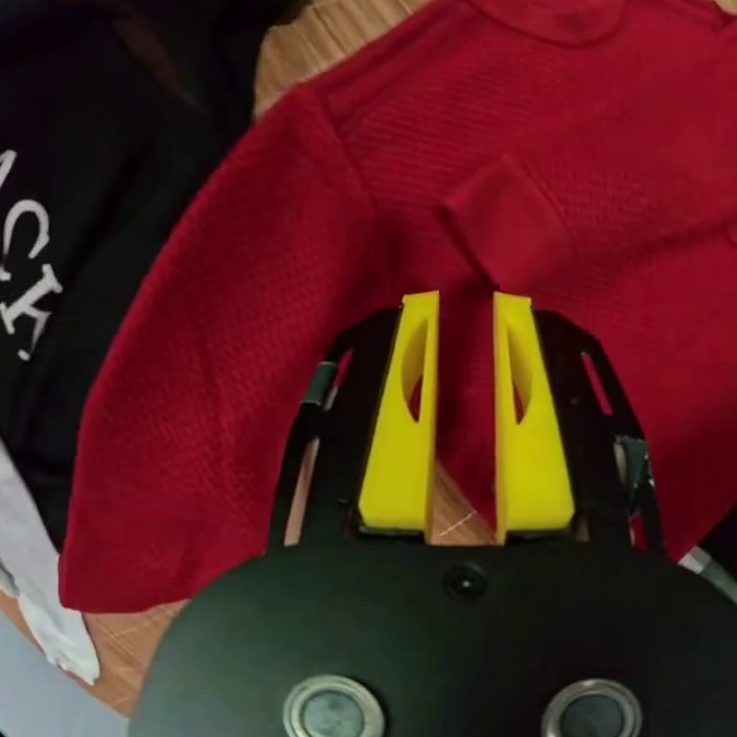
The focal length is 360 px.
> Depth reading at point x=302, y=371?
~234 millimetres.
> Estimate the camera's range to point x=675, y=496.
~265 millimetres.
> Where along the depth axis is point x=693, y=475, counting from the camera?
~259 millimetres.
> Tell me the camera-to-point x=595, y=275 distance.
~220 millimetres.
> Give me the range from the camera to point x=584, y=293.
~224 millimetres.
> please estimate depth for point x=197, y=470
~232 millimetres.
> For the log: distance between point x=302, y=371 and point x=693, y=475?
~385 millimetres.
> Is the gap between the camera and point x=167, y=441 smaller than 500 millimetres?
Yes.
